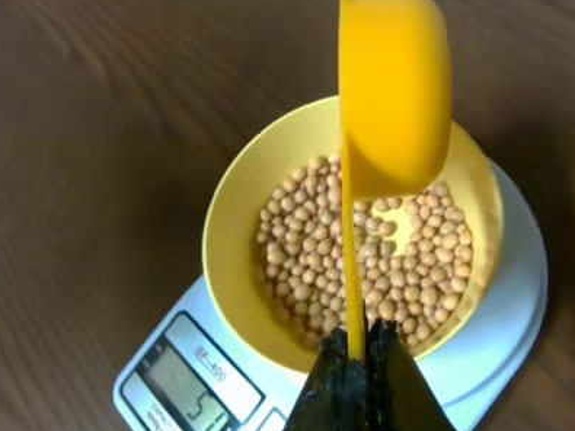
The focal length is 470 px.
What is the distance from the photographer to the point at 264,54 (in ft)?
1.140

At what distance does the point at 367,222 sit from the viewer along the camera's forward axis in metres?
0.217

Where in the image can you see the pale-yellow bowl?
[227,232]

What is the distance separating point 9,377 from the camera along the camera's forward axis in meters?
0.307

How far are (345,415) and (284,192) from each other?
160 mm

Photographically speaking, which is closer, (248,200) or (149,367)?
(248,200)

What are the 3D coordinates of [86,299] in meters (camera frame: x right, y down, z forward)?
(-0.123, 0.052, 0.312)

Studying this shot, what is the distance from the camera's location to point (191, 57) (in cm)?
37.0

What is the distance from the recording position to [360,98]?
119 mm

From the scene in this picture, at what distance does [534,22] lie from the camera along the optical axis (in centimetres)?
28.4

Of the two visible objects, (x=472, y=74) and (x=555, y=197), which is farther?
(x=472, y=74)

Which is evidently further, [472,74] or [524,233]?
[472,74]

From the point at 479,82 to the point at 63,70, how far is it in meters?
0.331

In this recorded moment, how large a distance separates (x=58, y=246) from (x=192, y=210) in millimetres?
97

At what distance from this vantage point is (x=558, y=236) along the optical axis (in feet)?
0.754

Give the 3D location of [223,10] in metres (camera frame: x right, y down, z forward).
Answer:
(-0.050, -0.162, 0.380)

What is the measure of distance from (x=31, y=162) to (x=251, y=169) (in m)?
0.239

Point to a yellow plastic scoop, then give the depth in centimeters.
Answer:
(395, 86), 11.9 centimeters

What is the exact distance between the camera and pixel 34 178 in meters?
0.370
